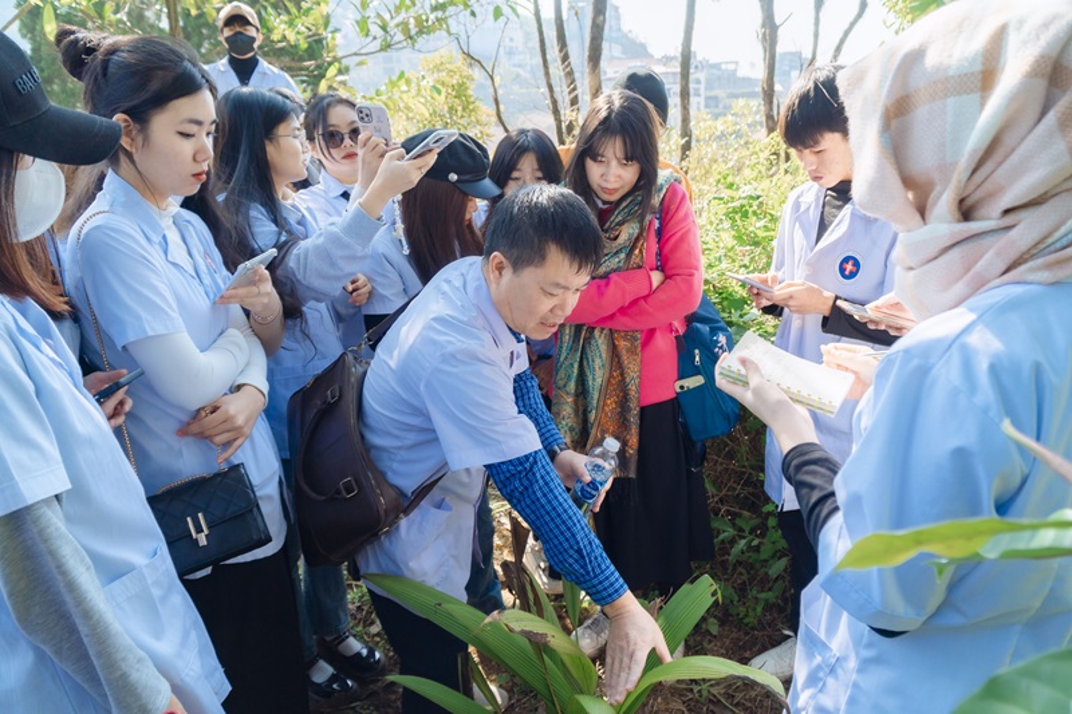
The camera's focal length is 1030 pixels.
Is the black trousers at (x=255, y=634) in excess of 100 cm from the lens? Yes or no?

Yes.

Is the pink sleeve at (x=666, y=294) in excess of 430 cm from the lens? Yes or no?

No.

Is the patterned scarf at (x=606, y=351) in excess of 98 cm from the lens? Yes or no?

Yes.

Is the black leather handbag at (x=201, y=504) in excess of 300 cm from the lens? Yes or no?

No.

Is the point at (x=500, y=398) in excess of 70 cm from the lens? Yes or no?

Yes.

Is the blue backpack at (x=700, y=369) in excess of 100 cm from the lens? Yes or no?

Yes.

